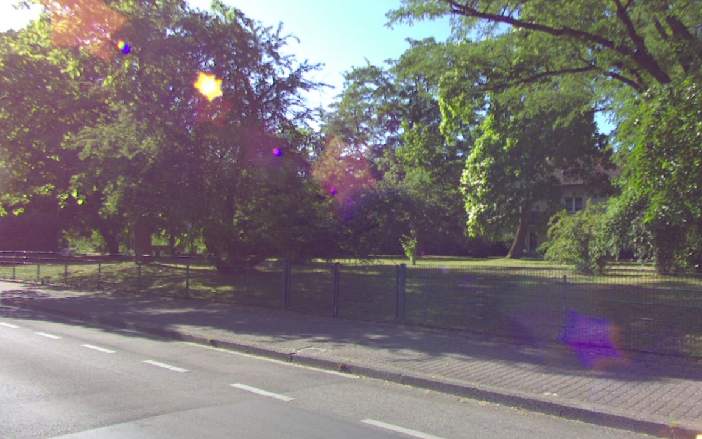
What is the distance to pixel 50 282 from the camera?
22.2 m

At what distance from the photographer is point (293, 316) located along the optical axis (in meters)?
12.3

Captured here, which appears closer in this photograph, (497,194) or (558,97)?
(558,97)

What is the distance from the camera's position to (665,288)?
39.7 ft

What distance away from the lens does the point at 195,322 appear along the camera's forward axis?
11983 mm

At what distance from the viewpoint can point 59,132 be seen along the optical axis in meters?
18.9

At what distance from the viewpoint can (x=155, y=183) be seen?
650 inches

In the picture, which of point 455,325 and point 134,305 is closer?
point 455,325

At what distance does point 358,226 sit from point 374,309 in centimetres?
617

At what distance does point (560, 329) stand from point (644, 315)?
1.36 m

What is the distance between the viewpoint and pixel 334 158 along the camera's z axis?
143 feet

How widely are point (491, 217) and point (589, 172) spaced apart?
518 cm

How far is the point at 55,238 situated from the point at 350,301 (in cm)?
2755

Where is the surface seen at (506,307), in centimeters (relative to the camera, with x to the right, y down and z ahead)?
(279, 153, 1070)

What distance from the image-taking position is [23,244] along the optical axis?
110 feet

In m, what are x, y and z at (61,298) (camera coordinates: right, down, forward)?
(-8.18, 2.18, 17.75)

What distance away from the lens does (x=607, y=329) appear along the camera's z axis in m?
8.72

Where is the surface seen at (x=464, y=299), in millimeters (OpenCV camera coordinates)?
(2226, 1535, 11776)

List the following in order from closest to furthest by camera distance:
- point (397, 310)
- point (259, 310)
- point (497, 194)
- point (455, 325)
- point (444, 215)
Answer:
1. point (455, 325)
2. point (397, 310)
3. point (259, 310)
4. point (444, 215)
5. point (497, 194)

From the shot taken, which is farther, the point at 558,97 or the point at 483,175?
the point at 483,175

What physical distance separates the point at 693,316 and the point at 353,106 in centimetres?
3836

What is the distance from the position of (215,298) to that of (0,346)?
6.36 meters

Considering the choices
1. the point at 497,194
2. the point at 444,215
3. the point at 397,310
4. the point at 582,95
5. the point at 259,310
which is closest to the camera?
the point at 397,310
